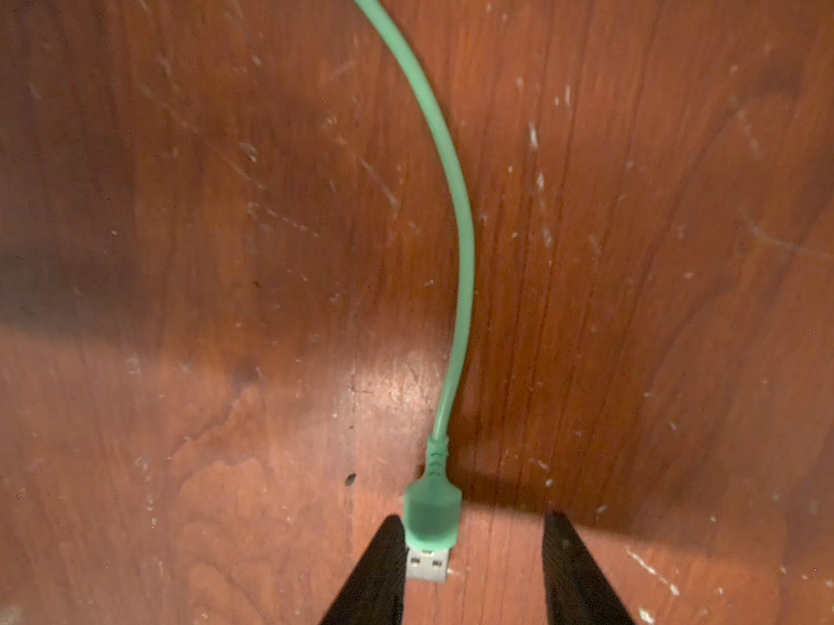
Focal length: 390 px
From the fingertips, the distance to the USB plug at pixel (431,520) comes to 0.011 m.
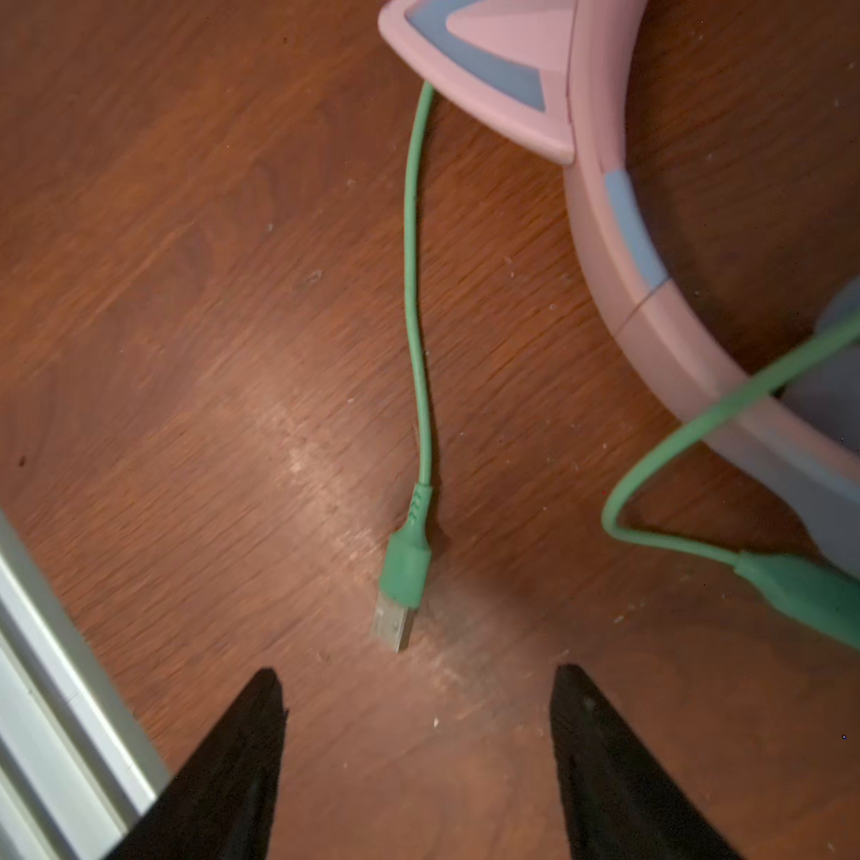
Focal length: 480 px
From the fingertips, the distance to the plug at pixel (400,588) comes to 0.045 m.
